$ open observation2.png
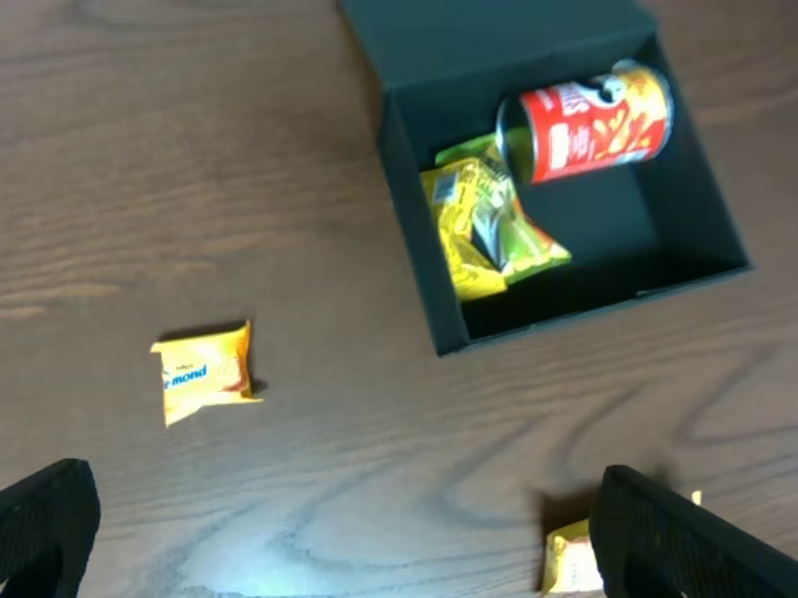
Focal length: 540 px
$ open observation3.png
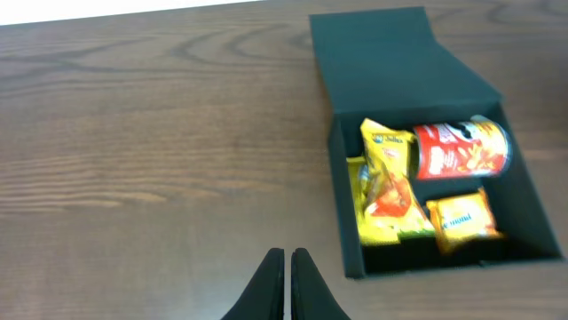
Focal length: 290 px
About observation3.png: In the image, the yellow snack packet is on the right.
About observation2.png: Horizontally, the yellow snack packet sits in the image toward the left.
